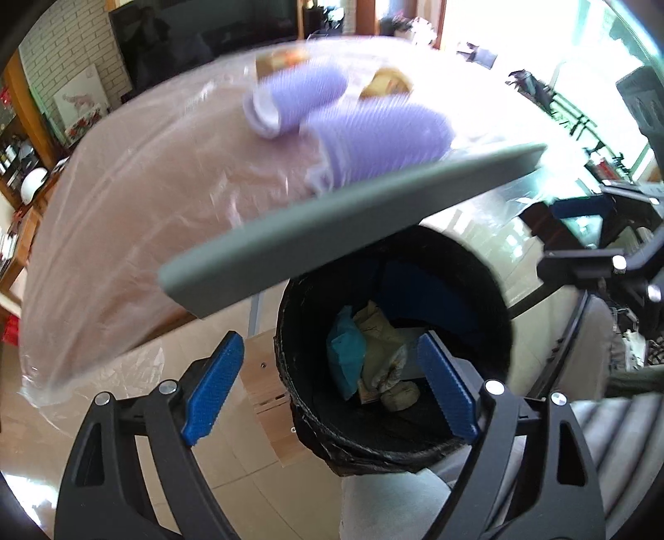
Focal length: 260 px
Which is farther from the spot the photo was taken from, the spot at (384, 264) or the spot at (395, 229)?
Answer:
spot at (384, 264)
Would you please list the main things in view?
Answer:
Gripper, purple rollers, grey bar-like object, covered table, lined bin, dark screen
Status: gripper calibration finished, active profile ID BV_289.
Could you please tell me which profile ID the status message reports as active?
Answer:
The active profile ID is BV_289.
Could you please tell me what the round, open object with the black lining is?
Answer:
It is a trash bin lined with a black bag.
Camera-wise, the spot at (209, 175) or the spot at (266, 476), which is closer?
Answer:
spot at (209, 175)
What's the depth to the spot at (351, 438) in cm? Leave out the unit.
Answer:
17.2
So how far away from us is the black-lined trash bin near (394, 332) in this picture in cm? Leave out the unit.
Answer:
32.8
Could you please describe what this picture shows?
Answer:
A gripper with blue pads is seen near a plastic-covered table holding purple rollers, with an open bin lined in black on the tiled floor below.
